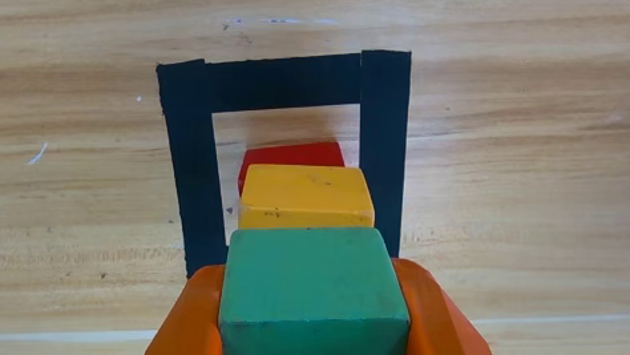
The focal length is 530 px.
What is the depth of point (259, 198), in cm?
15.8
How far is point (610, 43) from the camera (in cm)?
20.3
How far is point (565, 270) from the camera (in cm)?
24.9
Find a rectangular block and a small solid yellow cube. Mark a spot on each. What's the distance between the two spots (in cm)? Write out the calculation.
Rectangular block: at (315, 321), depth ≈ 11.0 cm
Small solid yellow cube: at (285, 196), depth ≈ 16.1 cm
Offset across the image ≈ 3.2 cm
Depth offset = 16.1 - 11.0 = 5.1 cm
Total distance = sqrt(offset across the image^2 + depth offset^2) = sqrt(3.2^2 + 5.1^2) = 6.0 cm
